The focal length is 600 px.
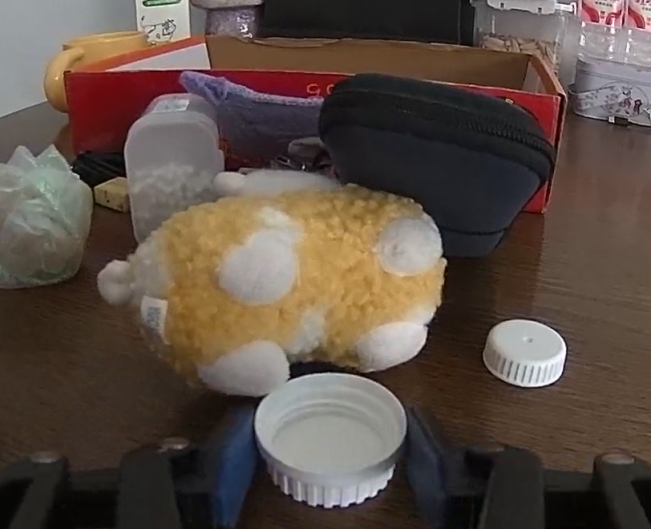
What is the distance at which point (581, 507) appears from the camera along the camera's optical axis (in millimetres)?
88

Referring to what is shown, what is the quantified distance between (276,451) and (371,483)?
2.4 centimetres

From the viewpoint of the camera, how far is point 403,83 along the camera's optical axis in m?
0.166

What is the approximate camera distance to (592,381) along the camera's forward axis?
0.641 feet

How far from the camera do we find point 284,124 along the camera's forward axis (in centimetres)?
26.9

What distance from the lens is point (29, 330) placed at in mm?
220

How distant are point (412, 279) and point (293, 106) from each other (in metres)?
0.120

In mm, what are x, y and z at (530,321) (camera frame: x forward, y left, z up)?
(211, -76, -21)

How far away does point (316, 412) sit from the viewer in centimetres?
15.0

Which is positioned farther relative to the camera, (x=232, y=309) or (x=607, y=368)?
(x=607, y=368)

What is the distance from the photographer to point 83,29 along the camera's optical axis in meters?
0.970

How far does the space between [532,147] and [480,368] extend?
84 millimetres

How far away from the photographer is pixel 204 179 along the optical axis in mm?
262

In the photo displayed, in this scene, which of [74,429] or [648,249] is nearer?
[74,429]

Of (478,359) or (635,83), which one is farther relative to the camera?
(635,83)

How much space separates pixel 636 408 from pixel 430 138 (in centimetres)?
11.6

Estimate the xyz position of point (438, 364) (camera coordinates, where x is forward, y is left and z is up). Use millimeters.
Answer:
(207, -40, -35)

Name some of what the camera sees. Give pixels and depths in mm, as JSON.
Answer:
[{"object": "larger ribbed cap", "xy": [329, 437], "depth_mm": 141}, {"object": "stuffed toy", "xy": [290, 282], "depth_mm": 160}]
